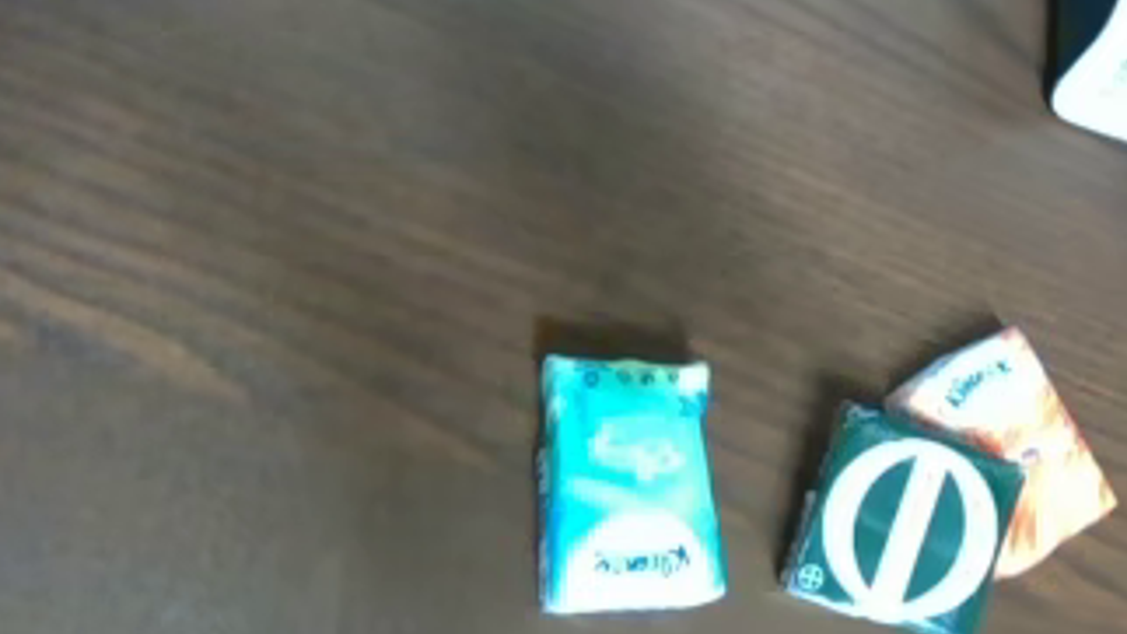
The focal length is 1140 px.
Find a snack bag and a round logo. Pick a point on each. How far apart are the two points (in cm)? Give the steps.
Snack bag: pixel (981, 397), depth ≈ 38.9 cm
Round logo: pixel (943, 474), depth ≈ 36.0 cm
Offset in the image plane ≈ 3.2 cm
Depth offset = 38.9 - 36.0 = 2.9 cm
Straight-line distance = √(offset in the image plane² + depth offset²) = √(3.2² + 2.9²) = 4.3 cm
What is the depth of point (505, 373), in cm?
36.1
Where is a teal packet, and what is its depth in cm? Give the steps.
Location: (631, 523)
Opposite edges: (631, 362), (631, 607)
Span in pixels = 607 - 362 = 245 px
Real span ≈ 7.2 cm
Depth = focal length · real span / span in pixels = 1140 · 7.2 / 245 = 33.5 cm
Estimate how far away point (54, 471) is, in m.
0.311
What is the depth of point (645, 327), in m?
0.381
